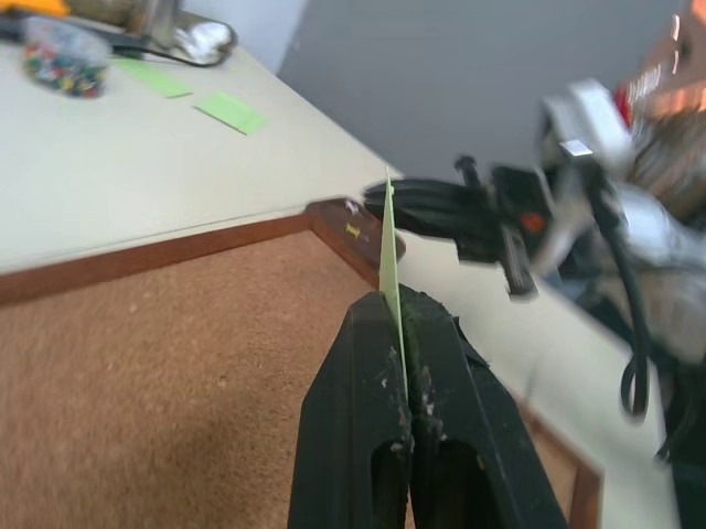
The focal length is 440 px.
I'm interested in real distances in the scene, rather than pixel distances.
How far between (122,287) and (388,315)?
18.5cm

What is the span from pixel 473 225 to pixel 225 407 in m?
0.169

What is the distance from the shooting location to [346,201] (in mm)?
428

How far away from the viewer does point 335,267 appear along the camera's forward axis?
1.100 ft

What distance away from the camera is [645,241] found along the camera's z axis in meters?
0.272

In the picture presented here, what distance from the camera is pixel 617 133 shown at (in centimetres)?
21.9

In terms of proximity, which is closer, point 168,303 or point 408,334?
point 408,334

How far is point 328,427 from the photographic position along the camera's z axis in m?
0.060

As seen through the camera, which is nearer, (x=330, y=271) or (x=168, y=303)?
(x=168, y=303)

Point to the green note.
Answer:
(389, 265)

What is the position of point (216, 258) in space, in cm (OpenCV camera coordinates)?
(-8.5, -0.6, 27.1)

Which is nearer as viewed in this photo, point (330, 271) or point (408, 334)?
point (408, 334)

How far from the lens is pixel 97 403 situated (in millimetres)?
170

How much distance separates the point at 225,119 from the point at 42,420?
39.5cm

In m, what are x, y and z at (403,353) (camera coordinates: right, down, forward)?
(0.008, 0.014, 0.070)

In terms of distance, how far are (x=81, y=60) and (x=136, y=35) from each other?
22.6cm

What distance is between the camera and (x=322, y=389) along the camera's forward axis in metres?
0.066

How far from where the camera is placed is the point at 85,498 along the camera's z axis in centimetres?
14.5
